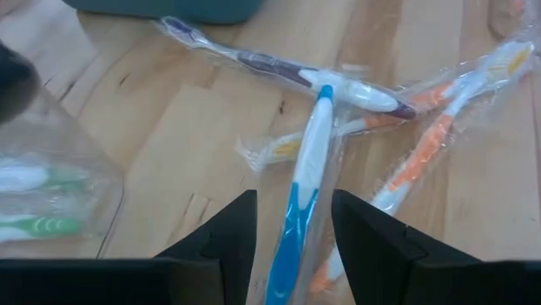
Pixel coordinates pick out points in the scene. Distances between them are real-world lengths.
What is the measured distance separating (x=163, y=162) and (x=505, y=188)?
0.621 ft

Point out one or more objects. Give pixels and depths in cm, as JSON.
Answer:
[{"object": "blue toothbrush", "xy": [304, 182], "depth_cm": 13.4}]

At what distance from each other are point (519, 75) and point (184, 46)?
23.2 cm

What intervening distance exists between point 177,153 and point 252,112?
52 millimetres

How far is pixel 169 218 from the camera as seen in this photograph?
0.496 feet

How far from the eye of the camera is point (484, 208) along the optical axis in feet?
0.46

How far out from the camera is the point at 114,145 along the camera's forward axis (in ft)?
0.58

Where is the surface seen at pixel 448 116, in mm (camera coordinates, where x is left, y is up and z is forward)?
(-108, 22, 168)

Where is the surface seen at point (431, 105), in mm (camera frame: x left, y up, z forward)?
(-100, 29, 173)

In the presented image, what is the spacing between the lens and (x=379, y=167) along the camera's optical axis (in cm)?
15.6

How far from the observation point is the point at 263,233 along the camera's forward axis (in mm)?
144

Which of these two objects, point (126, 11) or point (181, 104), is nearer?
point (181, 104)

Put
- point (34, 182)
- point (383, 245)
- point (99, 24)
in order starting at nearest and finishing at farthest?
1. point (383, 245)
2. point (34, 182)
3. point (99, 24)

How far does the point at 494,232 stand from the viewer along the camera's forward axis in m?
0.14

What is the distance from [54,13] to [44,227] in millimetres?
203

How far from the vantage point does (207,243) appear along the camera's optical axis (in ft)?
0.21

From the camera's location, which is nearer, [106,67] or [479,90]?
[479,90]

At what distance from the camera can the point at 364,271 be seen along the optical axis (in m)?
0.08
